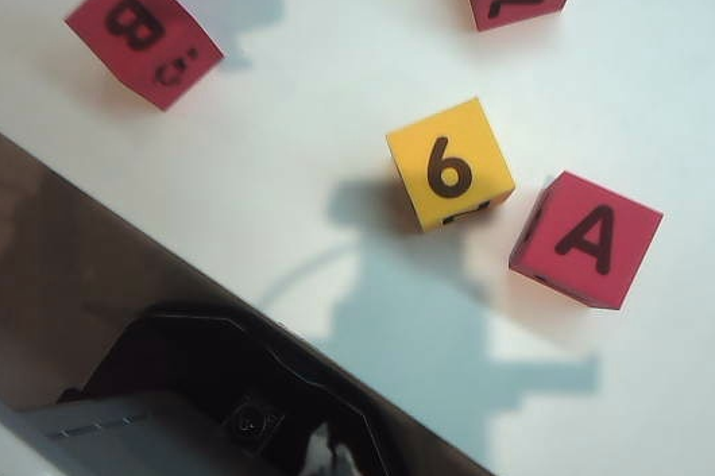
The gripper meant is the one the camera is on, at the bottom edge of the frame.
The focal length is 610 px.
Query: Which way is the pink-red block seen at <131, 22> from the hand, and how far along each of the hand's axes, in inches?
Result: Shift 5.1 inches to the left, 0.3 inches up and 10.4 inches forward.
